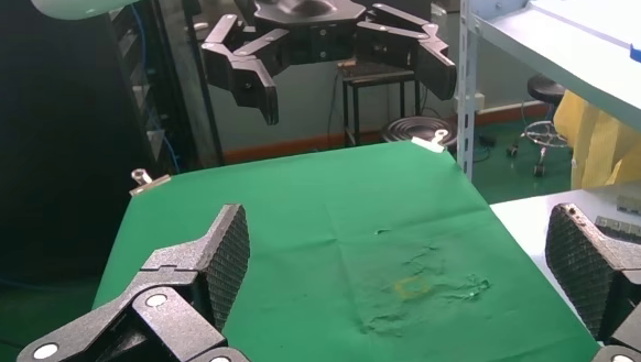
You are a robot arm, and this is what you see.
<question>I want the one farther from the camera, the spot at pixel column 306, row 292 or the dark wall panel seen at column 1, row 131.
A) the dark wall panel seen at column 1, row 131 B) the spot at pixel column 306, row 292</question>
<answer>A</answer>
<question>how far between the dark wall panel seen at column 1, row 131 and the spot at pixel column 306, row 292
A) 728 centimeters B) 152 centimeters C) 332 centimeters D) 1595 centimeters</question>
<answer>B</answer>
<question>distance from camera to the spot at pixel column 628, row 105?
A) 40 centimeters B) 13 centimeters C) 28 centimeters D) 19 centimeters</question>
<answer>A</answer>
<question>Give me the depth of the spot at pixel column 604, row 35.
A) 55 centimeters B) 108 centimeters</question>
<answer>A</answer>
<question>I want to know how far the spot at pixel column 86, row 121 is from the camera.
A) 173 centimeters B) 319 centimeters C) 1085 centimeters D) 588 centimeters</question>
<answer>A</answer>
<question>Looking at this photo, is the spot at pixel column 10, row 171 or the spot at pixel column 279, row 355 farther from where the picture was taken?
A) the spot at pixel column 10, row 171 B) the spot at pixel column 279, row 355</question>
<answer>A</answer>
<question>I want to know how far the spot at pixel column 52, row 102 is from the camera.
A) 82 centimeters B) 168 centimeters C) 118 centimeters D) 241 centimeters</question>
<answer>B</answer>
